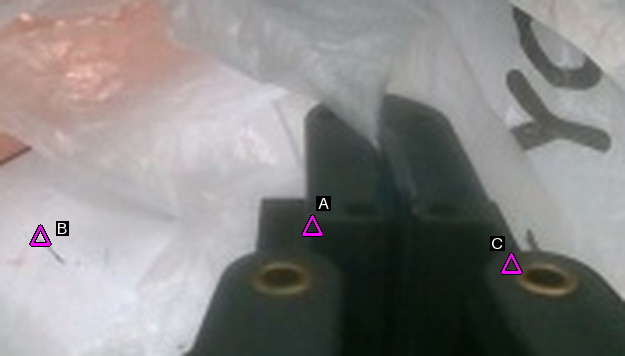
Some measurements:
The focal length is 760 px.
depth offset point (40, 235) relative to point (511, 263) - 243 mm
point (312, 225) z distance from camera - 83 mm
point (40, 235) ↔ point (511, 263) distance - 278 mm
